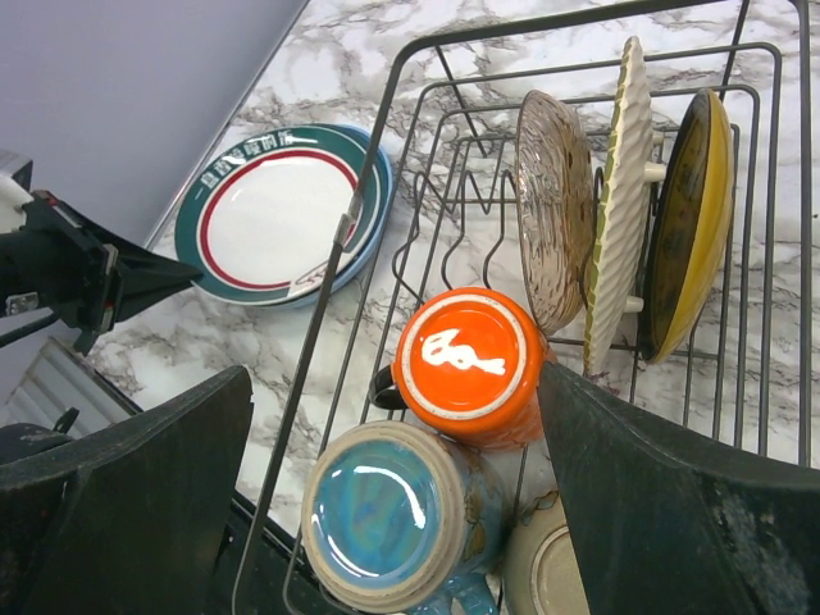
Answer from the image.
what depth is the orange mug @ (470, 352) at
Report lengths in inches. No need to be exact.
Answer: 11
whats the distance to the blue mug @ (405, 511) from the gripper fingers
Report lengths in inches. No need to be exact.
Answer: 4
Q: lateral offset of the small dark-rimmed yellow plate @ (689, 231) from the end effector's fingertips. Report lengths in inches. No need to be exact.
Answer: 5 right
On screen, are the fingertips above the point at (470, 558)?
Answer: yes
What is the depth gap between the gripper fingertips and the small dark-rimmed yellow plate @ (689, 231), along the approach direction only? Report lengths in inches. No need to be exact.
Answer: 4
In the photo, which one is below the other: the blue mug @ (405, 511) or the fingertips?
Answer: the blue mug @ (405, 511)
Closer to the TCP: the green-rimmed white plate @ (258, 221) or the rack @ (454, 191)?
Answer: rack
